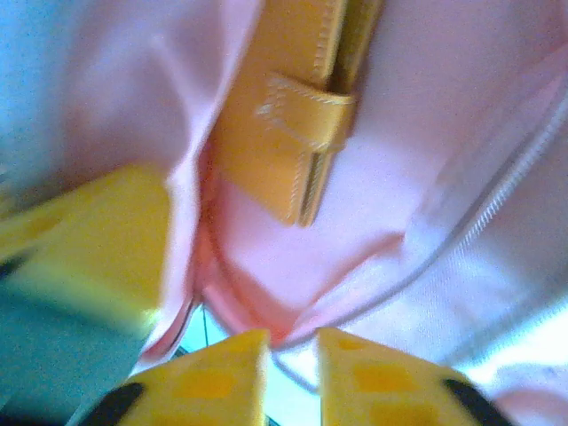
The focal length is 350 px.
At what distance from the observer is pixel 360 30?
0.363 feet

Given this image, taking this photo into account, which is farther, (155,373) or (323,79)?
(323,79)

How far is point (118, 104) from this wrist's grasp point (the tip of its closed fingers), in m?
0.08

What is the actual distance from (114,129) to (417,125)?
0.311 ft

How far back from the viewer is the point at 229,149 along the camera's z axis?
17.1cm

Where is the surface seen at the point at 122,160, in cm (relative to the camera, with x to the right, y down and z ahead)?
(-4.9, -1.7, 10.7)

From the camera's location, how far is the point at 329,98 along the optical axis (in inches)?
4.81

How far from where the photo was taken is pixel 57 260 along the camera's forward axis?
0.08 metres

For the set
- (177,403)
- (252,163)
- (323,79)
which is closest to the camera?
(177,403)

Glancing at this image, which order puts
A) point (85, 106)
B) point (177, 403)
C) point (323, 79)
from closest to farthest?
point (177, 403)
point (85, 106)
point (323, 79)

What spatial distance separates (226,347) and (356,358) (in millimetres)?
29

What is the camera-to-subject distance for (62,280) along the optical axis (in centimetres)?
8.0

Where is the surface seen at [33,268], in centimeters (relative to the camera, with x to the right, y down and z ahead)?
(-5.5, 1.1, 7.7)

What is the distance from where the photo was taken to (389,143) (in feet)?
0.41

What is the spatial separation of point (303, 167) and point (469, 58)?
0.218ft

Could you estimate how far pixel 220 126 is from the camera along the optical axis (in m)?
0.17

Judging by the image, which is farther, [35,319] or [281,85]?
[281,85]

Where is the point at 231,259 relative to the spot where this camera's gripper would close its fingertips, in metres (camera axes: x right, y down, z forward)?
(-0.033, -0.009, 0.115)

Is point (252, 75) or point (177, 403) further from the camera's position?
point (252, 75)

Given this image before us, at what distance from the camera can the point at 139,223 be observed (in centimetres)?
10.1

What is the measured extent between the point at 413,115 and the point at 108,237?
100 mm

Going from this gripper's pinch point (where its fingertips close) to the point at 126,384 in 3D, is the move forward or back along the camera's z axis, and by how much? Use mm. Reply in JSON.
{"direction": "back", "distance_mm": 29}

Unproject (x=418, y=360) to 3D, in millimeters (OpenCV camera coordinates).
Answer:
(27, 29, 71)

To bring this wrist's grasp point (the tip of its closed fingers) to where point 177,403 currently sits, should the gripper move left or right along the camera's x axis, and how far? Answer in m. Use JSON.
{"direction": "left", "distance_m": 0.020}

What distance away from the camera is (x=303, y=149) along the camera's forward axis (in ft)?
0.45

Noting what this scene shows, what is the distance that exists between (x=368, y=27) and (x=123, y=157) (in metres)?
0.09
